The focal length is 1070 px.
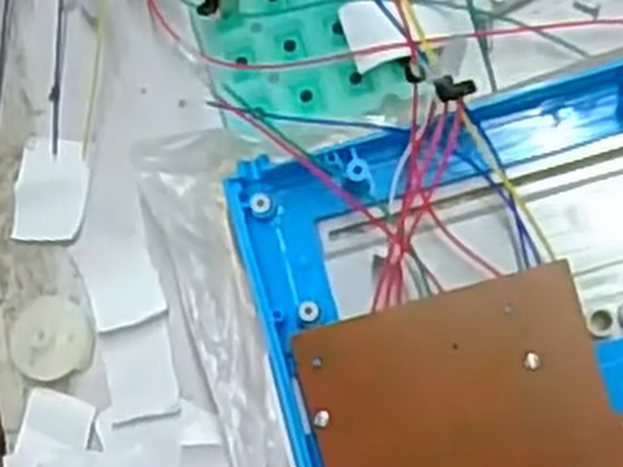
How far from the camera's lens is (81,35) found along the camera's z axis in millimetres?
313

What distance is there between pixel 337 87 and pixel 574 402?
0.11m

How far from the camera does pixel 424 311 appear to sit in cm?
25.2

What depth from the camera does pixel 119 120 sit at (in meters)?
0.31

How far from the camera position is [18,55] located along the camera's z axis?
31.5 cm

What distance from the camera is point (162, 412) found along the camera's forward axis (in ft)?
0.96

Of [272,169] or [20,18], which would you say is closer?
[272,169]

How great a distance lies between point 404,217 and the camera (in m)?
0.25

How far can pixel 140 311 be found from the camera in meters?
0.30

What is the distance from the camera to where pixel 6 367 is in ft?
0.99

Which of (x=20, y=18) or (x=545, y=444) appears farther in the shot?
(x=20, y=18)

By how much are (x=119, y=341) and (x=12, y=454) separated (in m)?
0.04

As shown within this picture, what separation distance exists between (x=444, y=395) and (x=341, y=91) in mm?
91

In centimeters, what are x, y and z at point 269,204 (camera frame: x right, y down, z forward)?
(-1.0, -0.7, 26.1)

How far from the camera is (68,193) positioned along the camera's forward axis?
0.31m

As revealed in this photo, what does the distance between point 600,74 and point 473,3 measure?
56mm

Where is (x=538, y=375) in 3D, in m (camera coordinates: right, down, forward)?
(0.053, 0.033, 0.246)

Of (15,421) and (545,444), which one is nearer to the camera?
(545,444)

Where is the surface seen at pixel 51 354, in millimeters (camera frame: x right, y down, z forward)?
(-72, 34, 299)

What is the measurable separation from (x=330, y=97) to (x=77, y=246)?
0.272 ft

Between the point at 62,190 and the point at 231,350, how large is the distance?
78 mm
